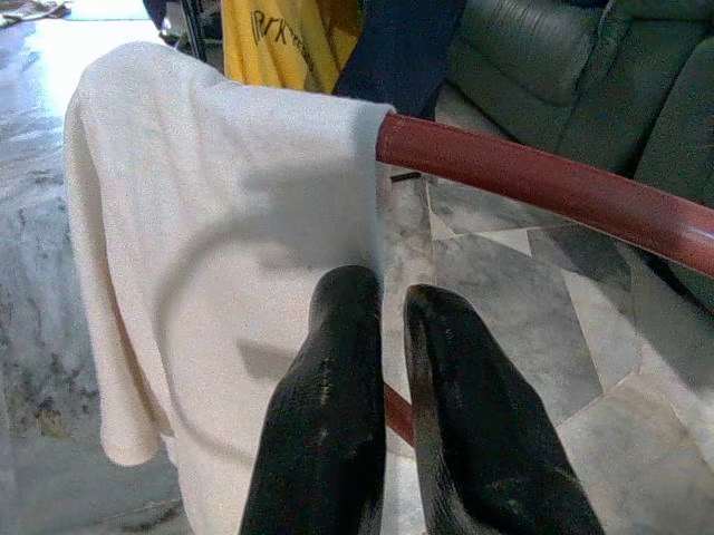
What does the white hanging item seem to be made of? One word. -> Fabric
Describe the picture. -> Two black gripper fingers point toward a white cloth item draped over a reddish-brown bar, with yellow and dark blue cloth and a dark green padded seat behind it.
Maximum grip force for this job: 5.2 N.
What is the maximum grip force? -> 5.2 N
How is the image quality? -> Grainy, with bright glare at top left
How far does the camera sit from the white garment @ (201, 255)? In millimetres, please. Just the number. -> 133
